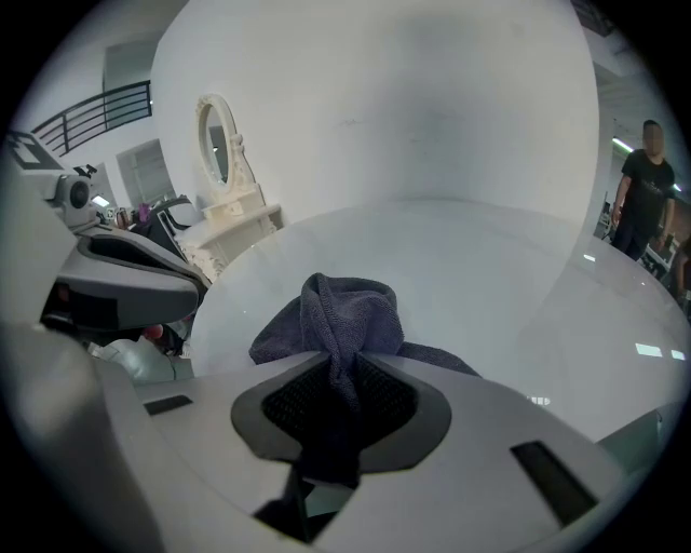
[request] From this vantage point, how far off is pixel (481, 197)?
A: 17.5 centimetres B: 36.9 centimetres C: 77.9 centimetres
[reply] B
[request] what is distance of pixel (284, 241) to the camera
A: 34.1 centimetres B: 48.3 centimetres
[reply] A
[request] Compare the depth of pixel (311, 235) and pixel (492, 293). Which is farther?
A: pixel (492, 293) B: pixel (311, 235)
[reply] B
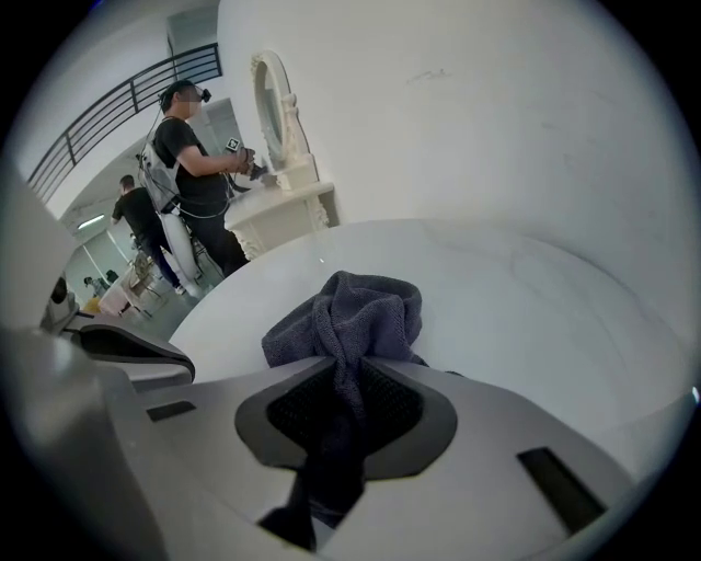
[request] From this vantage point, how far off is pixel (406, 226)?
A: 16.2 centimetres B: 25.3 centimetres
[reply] B
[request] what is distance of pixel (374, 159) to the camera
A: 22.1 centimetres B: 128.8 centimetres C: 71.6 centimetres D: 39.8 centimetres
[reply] D
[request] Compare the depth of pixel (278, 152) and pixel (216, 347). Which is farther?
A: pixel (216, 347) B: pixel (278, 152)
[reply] B
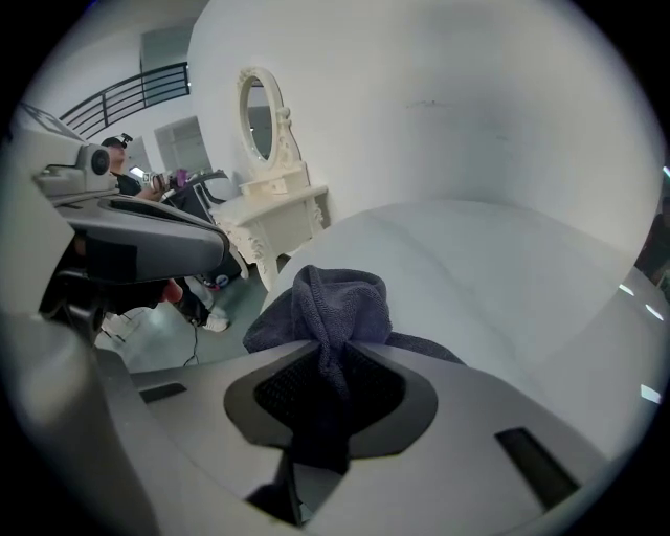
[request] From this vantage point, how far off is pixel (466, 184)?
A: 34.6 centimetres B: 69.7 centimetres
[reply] A
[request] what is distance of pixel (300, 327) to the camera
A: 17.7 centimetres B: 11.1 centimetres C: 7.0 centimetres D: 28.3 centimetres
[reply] B
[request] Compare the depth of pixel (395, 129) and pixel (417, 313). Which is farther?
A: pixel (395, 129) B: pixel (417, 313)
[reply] A
